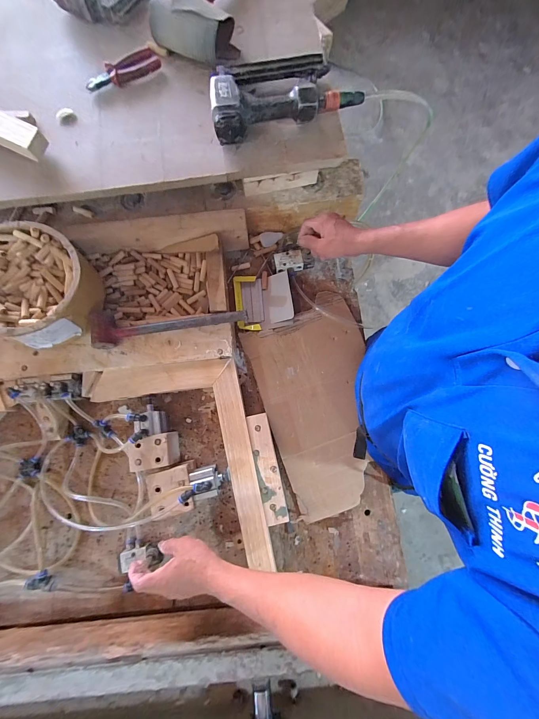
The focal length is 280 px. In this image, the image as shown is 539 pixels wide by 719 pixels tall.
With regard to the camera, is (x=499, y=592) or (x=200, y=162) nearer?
(x=499, y=592)

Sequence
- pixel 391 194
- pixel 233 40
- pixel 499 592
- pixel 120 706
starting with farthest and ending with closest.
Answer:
pixel 391 194
pixel 233 40
pixel 120 706
pixel 499 592

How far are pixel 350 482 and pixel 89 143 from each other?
844mm

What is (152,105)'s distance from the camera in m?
0.580

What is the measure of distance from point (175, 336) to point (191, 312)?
0.094 metres

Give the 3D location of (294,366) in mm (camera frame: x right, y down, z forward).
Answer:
(57, 16, 640)

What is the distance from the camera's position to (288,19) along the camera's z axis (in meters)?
0.613

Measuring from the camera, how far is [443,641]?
22.1 centimetres

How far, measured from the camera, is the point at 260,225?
0.678 m

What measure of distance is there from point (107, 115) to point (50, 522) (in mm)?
837

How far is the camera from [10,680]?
456mm

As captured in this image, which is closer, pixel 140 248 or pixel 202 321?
pixel 202 321

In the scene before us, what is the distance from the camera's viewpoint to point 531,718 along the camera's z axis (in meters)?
0.167

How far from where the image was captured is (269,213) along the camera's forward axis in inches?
25.35

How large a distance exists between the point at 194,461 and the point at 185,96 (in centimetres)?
75.6

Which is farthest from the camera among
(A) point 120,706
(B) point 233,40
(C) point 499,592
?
(B) point 233,40

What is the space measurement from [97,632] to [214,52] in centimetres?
113.8

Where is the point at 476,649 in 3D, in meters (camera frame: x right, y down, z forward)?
(0.147, 0.206, 0.202)

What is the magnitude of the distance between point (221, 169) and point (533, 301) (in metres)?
0.545

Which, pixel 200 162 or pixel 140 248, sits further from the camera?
pixel 140 248

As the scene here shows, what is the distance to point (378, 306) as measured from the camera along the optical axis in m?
1.515

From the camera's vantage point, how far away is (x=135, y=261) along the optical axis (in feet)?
2.193

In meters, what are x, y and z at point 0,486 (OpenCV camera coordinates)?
(-0.570, 0.268, 0.602)
